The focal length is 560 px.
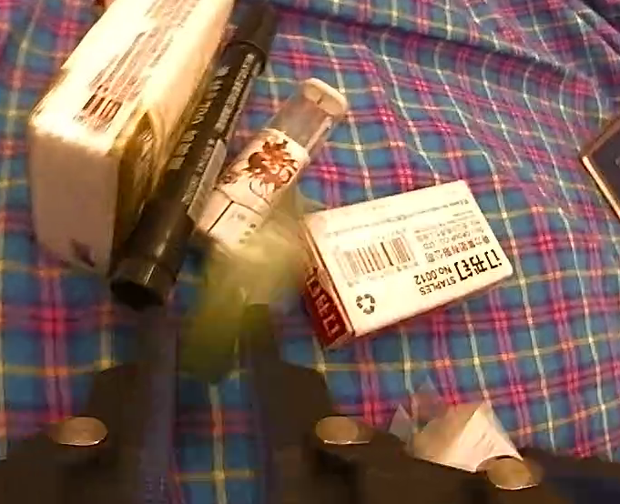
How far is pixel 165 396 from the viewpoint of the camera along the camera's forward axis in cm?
9.0

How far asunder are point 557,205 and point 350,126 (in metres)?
0.097

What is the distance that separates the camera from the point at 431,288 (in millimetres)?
163

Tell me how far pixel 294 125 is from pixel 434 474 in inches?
5.17

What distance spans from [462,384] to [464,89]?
0.465ft

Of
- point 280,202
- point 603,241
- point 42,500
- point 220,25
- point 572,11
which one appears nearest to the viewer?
point 42,500

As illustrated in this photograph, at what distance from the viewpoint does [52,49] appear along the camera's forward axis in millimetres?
164

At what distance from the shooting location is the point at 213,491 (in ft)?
0.421

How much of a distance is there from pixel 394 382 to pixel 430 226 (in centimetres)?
4.9

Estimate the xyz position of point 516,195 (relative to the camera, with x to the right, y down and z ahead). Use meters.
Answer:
(0.083, -0.020, 0.214)

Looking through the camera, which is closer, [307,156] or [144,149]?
[144,149]

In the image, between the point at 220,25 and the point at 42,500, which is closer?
the point at 42,500

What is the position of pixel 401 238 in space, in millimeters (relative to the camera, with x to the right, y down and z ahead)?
(27, -4, 167)

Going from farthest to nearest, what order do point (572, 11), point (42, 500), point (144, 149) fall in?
point (572, 11), point (144, 149), point (42, 500)

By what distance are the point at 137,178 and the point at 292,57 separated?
0.376 ft

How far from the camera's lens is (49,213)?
0.388ft

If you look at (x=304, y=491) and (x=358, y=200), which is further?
(x=358, y=200)

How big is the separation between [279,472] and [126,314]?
74 millimetres

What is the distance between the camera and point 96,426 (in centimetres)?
8.0

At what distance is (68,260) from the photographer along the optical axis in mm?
136

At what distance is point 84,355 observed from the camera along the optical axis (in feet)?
0.422

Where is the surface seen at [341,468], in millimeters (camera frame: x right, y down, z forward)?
(6, 32, 79)

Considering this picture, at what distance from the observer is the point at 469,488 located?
0.077 meters
